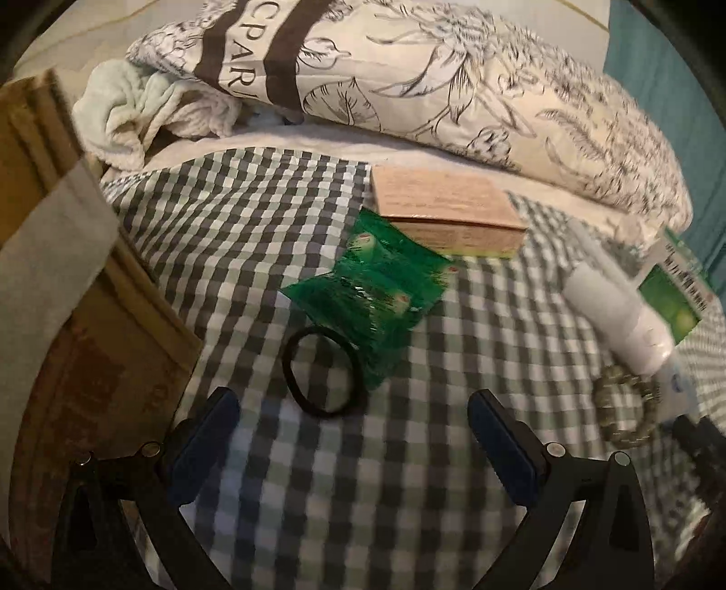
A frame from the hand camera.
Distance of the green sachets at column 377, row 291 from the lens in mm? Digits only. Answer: 135
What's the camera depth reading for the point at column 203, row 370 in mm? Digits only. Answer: 126
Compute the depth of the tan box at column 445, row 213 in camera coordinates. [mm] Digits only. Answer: 159
